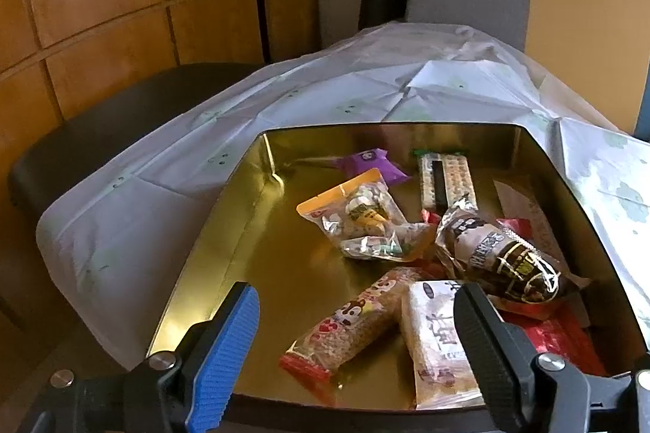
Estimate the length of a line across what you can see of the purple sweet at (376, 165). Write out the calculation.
True size ≈ 6.2 cm
Edges: (338, 157), (403, 171)
Size in the image = √((403 − 338)² + (171 − 157)²) = 66 px
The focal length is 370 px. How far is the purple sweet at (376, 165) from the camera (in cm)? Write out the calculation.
Distance = focal length × true size ÷ size in the image = 370 × 6.2 ÷ 66 = 34.8 cm
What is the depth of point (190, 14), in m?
0.89
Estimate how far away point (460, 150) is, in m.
0.37
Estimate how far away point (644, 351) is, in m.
0.14
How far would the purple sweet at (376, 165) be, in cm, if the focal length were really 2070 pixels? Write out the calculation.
Distance = focal length × true size ÷ size in the image = 2070 × 6.2 ÷ 66 = 194.5 cm
